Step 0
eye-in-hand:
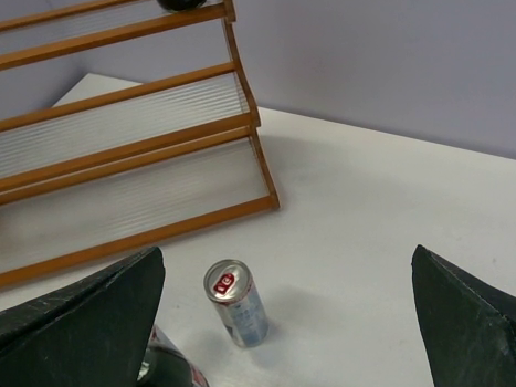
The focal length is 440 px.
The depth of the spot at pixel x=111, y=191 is 76.7 centimetres.
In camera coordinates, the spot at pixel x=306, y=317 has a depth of 56.4 centimetres.
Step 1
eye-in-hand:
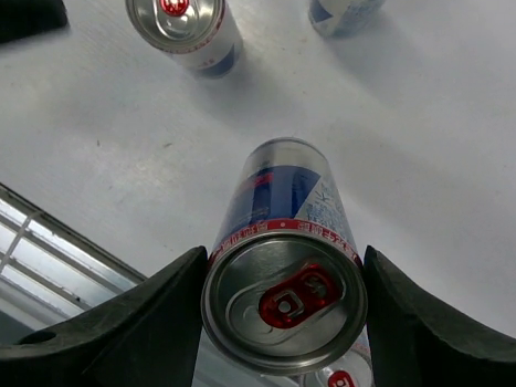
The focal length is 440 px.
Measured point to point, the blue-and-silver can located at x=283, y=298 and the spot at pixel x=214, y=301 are 2.0 centimetres apart.
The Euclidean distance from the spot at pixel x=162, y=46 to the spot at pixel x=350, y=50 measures 18.1 centimetres.
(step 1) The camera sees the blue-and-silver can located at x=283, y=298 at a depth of 12.4 centimetres.
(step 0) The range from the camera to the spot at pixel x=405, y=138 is 74.0 centimetres.
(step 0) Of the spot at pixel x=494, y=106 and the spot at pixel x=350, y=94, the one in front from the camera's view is the spot at pixel x=494, y=106.
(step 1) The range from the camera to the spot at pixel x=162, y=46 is 24.5 centimetres.
